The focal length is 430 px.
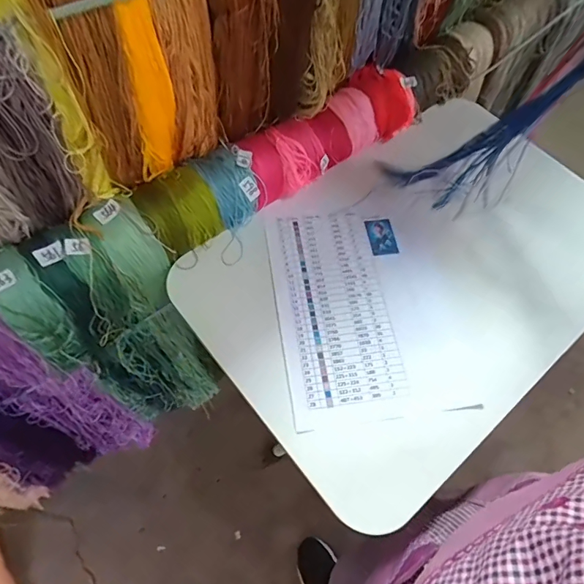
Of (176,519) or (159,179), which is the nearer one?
(159,179)

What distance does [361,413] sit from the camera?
462mm

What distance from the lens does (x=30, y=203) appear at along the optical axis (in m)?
0.425

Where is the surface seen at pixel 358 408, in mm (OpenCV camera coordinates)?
(73, 127, 465)

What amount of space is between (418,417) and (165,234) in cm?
34.9

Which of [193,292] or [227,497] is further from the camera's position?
[227,497]

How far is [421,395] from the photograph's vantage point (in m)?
0.475

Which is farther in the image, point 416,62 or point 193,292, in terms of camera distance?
point 416,62

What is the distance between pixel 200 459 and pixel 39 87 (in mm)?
1067

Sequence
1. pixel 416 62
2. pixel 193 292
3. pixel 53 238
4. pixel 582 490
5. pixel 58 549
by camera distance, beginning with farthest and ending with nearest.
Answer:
1. pixel 58 549
2. pixel 416 62
3. pixel 193 292
4. pixel 53 238
5. pixel 582 490

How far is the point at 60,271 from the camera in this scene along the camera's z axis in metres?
0.445

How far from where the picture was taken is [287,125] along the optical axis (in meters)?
0.567

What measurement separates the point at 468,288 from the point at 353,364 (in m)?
0.190

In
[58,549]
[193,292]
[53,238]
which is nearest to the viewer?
[53,238]

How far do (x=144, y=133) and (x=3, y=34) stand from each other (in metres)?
0.153

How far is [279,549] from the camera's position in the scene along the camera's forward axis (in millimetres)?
1109

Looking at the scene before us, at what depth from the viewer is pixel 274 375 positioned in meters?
0.476

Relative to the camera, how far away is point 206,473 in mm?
1201

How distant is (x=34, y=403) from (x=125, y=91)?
40.7cm

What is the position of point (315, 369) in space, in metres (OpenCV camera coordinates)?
(0.027, 0.087, 0.481)

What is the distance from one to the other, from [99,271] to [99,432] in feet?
1.215

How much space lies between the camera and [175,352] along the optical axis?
2.241 feet

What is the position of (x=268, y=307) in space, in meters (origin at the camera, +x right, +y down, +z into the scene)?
(-0.028, 0.019, 0.512)
